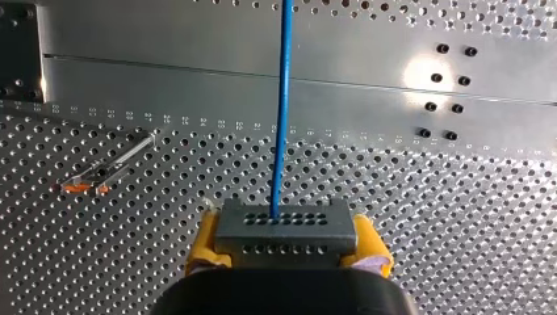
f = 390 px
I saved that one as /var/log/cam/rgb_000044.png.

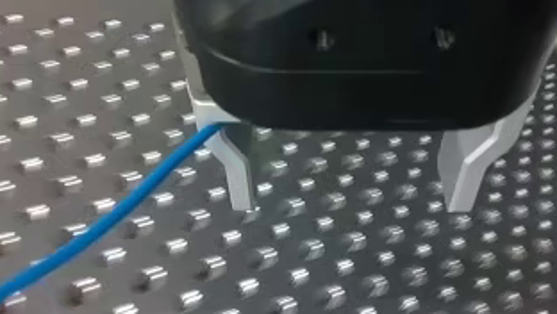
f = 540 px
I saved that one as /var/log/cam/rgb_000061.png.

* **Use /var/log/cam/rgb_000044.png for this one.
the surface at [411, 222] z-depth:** 47.7 cm.
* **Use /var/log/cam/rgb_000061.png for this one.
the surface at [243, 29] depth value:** 7.9 cm.
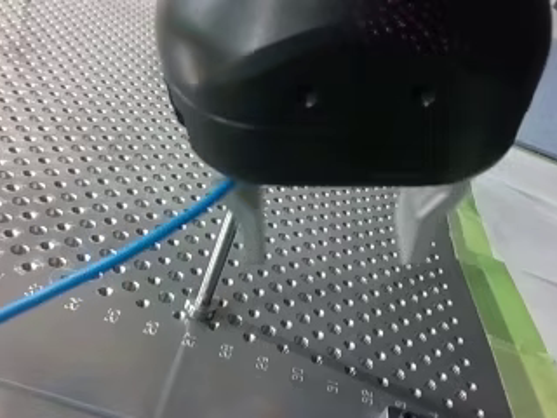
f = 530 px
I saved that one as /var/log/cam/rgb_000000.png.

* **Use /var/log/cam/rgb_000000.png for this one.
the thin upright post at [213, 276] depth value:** 27.8 cm.
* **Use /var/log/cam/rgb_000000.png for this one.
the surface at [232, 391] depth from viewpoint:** 25.5 cm.
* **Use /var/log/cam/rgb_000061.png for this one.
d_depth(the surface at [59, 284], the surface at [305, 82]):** 8.1 cm.
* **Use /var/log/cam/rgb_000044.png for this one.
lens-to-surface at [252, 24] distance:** 40.7 cm.
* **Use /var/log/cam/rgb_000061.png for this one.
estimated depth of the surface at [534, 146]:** 30.4 cm.
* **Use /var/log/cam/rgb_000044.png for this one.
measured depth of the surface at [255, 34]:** 41.0 cm.
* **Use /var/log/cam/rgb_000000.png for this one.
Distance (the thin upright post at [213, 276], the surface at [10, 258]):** 10.4 cm.
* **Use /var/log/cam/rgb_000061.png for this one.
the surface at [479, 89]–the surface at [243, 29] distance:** 3.8 cm.
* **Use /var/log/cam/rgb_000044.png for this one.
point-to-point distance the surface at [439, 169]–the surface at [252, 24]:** 26.4 cm.
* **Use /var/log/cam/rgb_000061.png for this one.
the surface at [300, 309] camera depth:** 18.5 cm.
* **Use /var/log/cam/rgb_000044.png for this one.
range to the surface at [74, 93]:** 42.7 cm.
